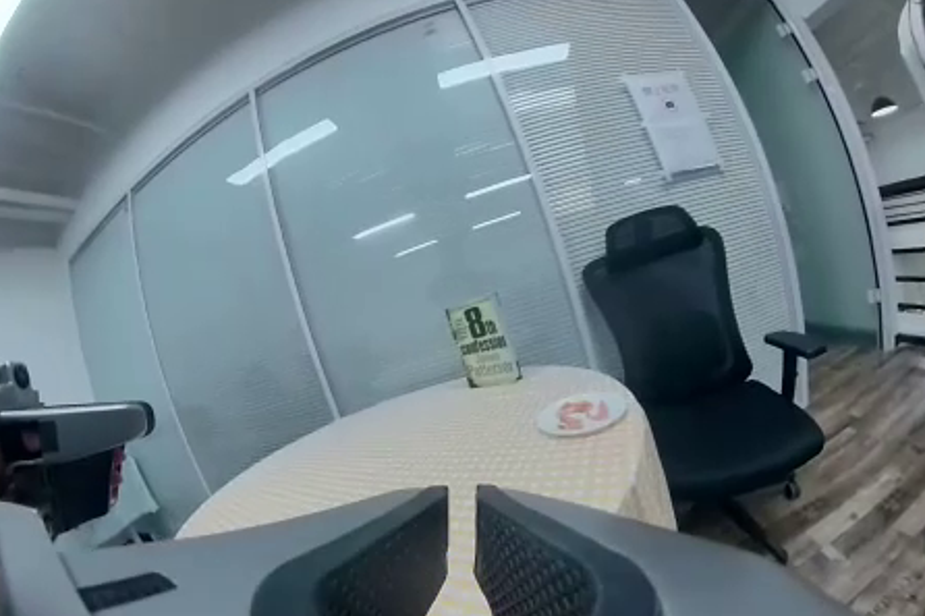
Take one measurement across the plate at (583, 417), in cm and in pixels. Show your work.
Physical size ~ 16.1 cm
Edges: (538, 425), (631, 402)
Size in pixels = sqrt((631 - 538)**2 + (425 - 402)**2) = 96 px
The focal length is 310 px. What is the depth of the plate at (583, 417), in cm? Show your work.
Depth = focal length * physical size / size in pixels = 310 * 16.1 / 96 = 52.0 cm
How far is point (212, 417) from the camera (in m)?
1.387
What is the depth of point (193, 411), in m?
1.399
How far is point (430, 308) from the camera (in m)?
1.226
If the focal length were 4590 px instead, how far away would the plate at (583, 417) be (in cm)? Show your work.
Depth = focal length * physical size / size in pixels = 4590 * 16.1 / 96 = 769.8 cm
